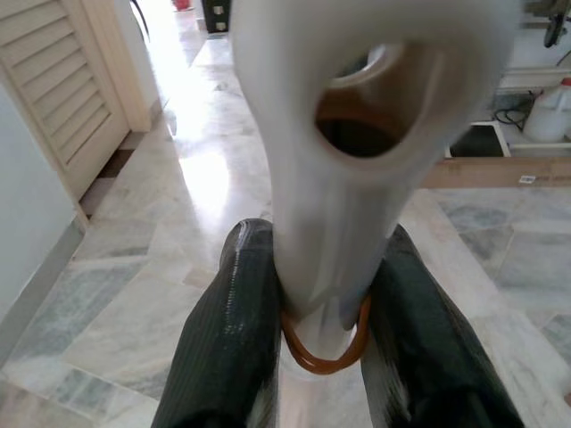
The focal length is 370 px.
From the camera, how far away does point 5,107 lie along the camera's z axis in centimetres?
88.9

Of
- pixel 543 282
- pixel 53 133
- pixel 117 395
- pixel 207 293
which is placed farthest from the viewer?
pixel 53 133

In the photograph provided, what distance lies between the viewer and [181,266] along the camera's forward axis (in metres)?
1.087

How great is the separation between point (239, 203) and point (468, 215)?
78.0cm

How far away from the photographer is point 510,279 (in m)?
1.002

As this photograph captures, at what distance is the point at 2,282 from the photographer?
2.896 ft

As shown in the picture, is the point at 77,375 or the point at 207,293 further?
the point at 77,375

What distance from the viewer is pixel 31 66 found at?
115.1 cm

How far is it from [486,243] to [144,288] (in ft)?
3.365

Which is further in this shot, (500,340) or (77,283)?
(77,283)

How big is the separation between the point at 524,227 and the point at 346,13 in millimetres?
1322

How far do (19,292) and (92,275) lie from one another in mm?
182

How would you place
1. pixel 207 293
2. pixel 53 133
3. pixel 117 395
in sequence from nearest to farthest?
pixel 207 293 < pixel 117 395 < pixel 53 133

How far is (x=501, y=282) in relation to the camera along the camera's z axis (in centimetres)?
99.8

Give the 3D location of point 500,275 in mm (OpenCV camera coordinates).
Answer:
(593, 175, 1013)

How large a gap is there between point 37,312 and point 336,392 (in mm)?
820

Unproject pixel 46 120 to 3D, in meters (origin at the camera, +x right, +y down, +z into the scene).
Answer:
(-0.808, -0.310, 1.205)

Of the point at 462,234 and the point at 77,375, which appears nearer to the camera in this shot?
the point at 77,375

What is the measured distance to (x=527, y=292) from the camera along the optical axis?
3.186 ft

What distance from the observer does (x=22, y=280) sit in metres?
0.942

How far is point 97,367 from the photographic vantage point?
2.846 feet

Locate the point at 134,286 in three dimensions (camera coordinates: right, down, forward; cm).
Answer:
(-44.3, 21.0, 103.7)

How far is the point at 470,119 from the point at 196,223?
1213 millimetres
